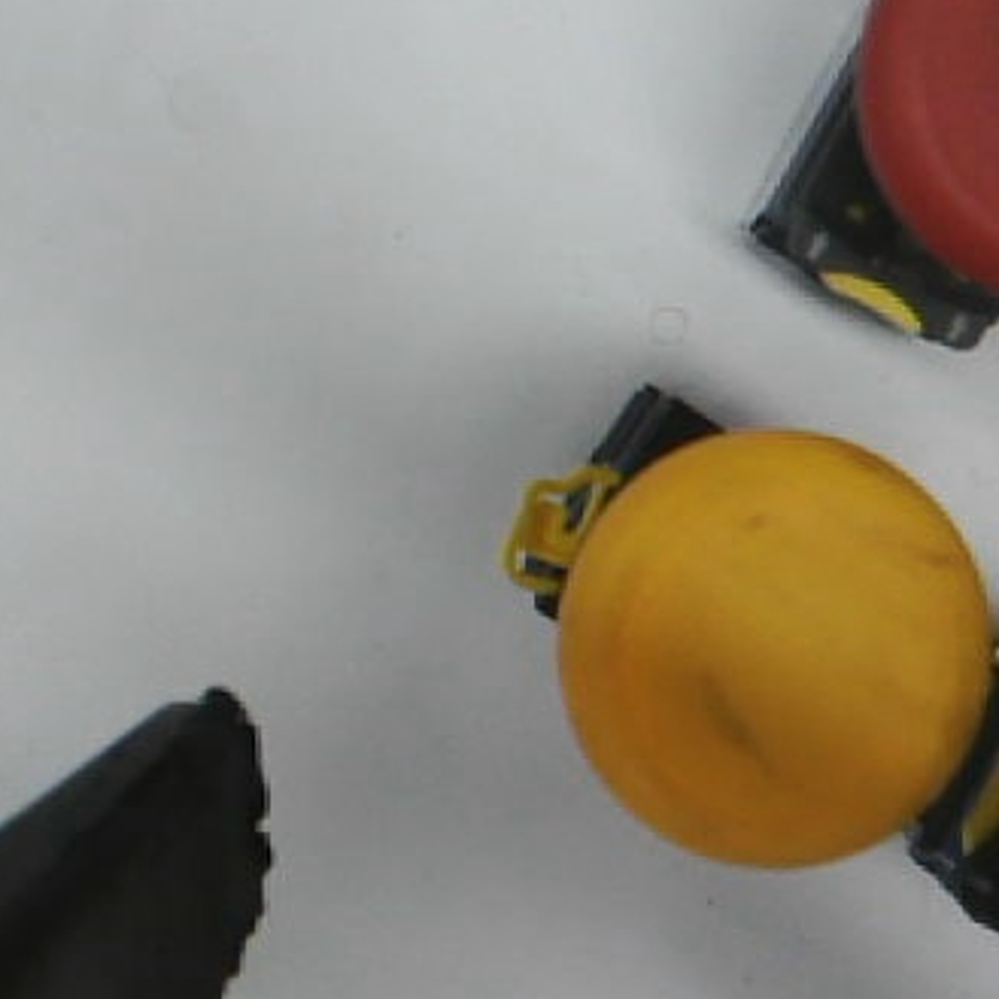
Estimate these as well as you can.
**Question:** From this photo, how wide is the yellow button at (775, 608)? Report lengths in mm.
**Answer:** 38 millimeters

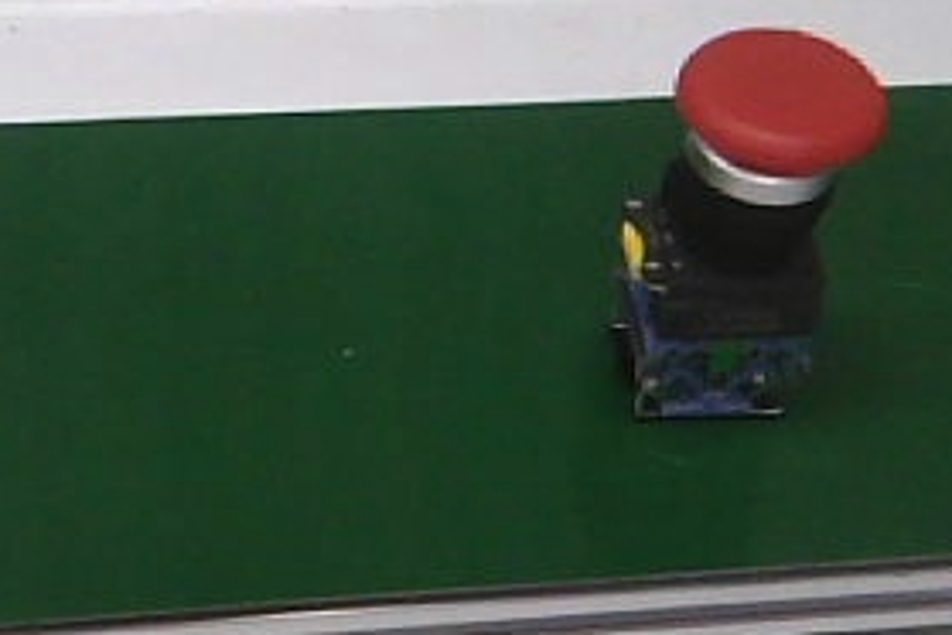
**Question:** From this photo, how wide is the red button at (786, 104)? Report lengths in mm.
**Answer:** 38 millimeters

